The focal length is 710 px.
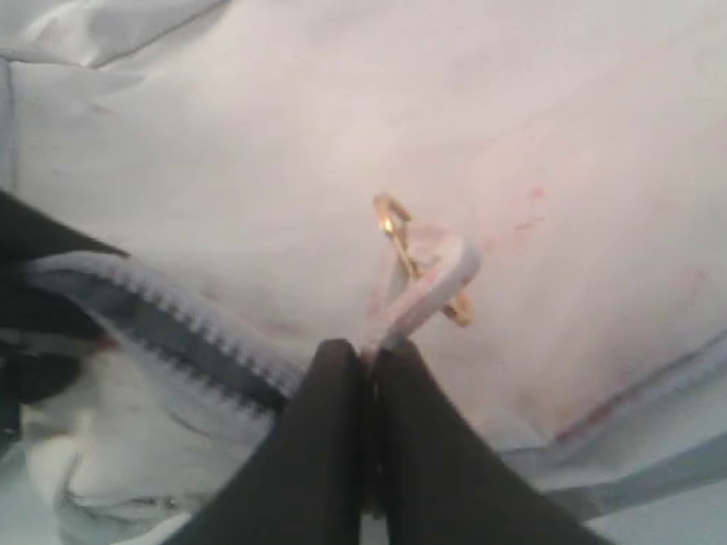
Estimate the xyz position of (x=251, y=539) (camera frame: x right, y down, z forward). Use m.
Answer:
(-0.010, 0.025, 0.068)

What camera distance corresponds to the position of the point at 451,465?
0.08m

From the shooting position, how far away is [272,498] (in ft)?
0.25

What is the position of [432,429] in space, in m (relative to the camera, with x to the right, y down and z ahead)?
(0.008, 0.019, 0.089)

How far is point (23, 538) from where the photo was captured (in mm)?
385

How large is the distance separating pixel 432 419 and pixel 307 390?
0.063 ft

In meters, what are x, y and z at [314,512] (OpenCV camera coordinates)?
(-0.005, 0.024, 0.072)

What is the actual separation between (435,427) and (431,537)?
2.3 centimetres

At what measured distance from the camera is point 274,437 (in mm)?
87

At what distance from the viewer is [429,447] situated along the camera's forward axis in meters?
0.09

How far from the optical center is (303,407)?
96mm

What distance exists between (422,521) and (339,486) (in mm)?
12

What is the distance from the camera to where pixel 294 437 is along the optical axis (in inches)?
3.49

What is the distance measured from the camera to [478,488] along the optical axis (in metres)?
0.08

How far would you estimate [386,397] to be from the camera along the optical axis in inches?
3.88
